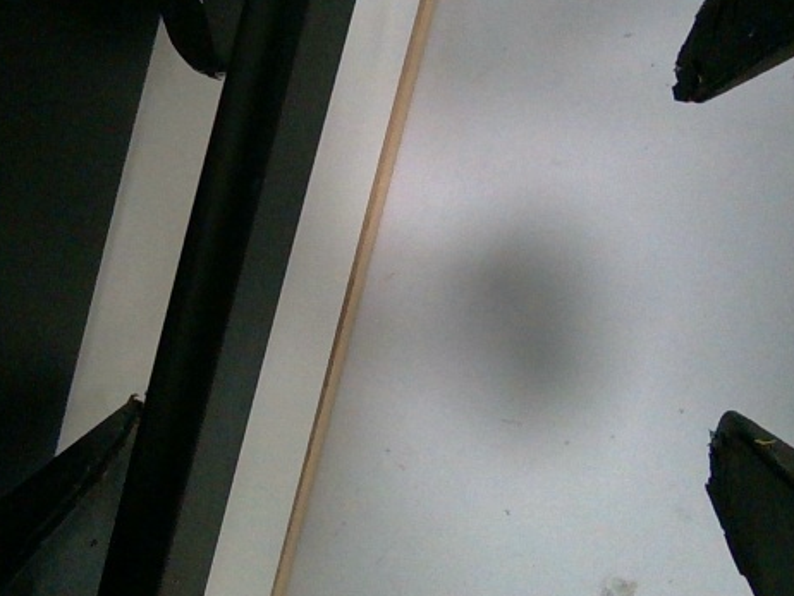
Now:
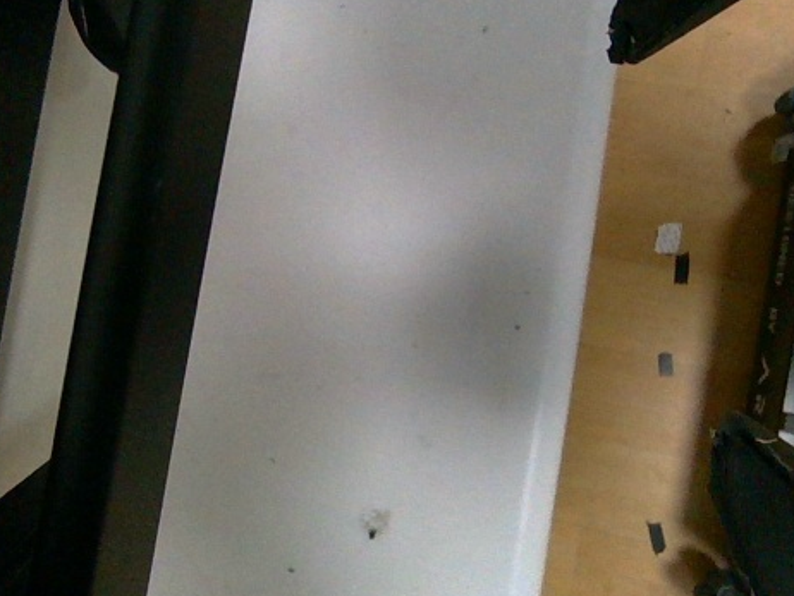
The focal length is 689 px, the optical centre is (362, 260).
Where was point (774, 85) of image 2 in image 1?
out of view
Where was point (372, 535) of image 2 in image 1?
out of view
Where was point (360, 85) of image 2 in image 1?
[641, 125]
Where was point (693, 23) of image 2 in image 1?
on the gripper
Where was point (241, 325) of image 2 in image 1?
[484, 368]
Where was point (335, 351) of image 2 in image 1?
[589, 406]
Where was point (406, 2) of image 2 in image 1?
hidden
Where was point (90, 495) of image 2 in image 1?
on the gripper
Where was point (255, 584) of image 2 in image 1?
out of view
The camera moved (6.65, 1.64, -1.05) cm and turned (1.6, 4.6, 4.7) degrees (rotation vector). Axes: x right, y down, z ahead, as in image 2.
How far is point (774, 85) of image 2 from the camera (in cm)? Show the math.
Same point in image 1: out of view, so can't triangulate
Depth ≈ 88.4 cm
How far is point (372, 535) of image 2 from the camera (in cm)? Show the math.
Same point in image 1: out of view, so can't triangulate
Depth ≈ 22.4 cm
